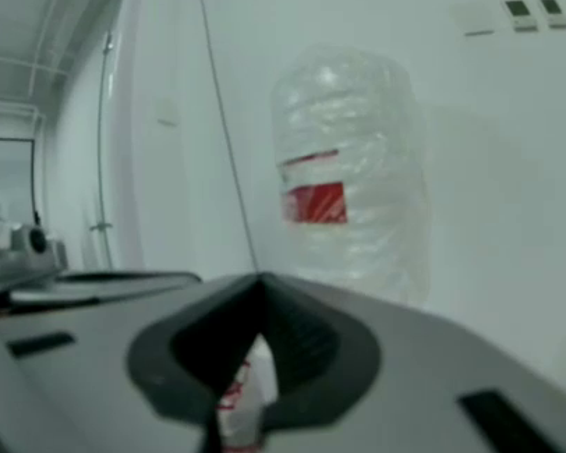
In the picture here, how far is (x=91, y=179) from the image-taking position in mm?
1196

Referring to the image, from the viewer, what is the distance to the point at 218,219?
2.204 feet

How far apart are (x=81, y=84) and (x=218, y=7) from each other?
2.060 metres

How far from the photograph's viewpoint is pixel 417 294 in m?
0.297

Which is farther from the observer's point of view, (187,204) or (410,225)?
(187,204)

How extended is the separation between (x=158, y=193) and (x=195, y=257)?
275 mm

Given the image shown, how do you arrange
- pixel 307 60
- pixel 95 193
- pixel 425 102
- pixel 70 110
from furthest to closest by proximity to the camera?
pixel 70 110, pixel 95 193, pixel 425 102, pixel 307 60

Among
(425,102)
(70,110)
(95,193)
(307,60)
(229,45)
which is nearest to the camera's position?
(307,60)

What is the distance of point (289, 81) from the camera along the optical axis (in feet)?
0.926

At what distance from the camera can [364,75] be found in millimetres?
222

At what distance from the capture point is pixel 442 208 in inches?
16.38

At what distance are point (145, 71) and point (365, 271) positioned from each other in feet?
2.832

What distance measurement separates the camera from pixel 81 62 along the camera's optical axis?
126.8cm

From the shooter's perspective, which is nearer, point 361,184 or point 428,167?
point 361,184

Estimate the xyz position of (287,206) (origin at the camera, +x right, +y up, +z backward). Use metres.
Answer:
(0.008, 0.031, -0.344)

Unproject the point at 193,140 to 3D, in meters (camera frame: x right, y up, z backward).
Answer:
(-0.317, 0.296, -0.652)

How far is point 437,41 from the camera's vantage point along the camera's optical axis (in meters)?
0.313

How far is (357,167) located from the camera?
254 mm

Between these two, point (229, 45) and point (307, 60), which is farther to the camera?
point (229, 45)

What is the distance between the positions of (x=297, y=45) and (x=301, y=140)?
0.393 metres

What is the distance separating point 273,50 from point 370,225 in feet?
1.802

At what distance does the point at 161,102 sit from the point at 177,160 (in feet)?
0.747

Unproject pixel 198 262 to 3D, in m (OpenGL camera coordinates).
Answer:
(-0.306, -0.143, -0.755)
